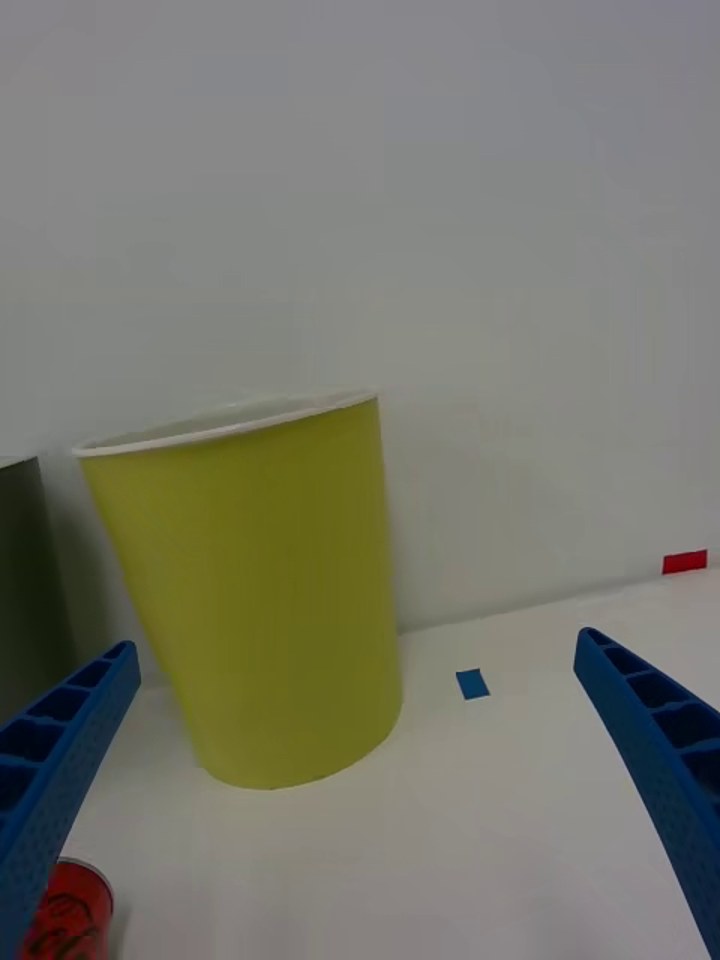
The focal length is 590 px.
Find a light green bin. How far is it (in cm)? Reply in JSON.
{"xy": [255, 599], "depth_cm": 33.8}
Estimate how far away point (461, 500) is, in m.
0.52
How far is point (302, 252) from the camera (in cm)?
45.7
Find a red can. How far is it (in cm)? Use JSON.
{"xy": [68, 911], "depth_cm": 25.2}
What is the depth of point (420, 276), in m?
0.47
